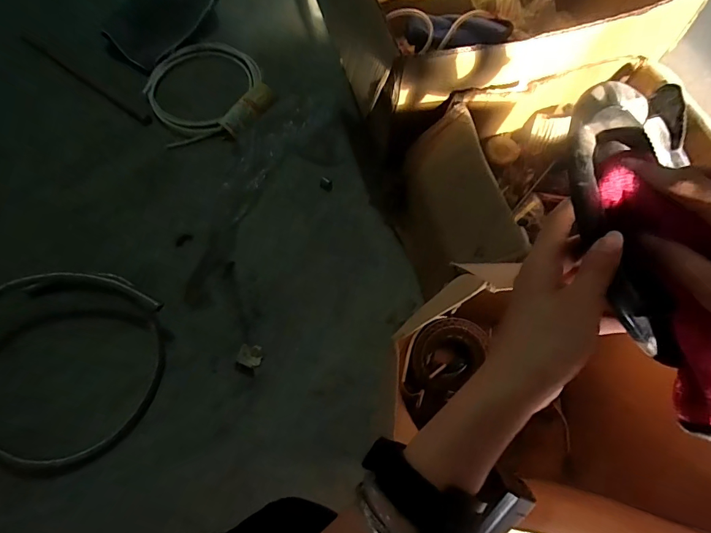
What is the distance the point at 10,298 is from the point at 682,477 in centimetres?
92.5

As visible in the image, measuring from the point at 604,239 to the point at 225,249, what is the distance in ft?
2.07

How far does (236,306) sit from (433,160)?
0.42m

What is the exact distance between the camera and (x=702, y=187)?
0.21m

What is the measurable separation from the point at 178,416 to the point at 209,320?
16.0 cm

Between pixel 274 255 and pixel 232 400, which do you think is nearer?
pixel 232 400

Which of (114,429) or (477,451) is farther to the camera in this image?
(114,429)

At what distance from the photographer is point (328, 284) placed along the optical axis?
70.9 cm

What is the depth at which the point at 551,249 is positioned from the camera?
23.9 cm

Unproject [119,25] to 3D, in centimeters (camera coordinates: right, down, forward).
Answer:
(-56.4, -57.6, 94.6)

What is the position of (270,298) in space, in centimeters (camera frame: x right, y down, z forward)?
(-15.0, 5.6, 69.8)

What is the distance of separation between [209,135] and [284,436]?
2.013ft

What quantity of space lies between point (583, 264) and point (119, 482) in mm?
701

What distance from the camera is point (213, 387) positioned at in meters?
0.65

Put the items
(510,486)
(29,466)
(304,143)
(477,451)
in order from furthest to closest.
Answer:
(304,143) > (29,466) > (510,486) > (477,451)

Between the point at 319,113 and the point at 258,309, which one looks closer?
the point at 258,309

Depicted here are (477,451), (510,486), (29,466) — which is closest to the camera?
(477,451)

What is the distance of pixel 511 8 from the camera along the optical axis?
2.586 ft

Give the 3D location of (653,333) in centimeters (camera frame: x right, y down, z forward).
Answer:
(19.3, 4.3, 25.7)

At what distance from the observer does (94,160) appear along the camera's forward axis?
0.84 m

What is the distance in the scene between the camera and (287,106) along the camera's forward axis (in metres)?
0.87

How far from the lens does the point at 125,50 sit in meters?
0.96

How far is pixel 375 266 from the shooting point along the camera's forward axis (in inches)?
28.62
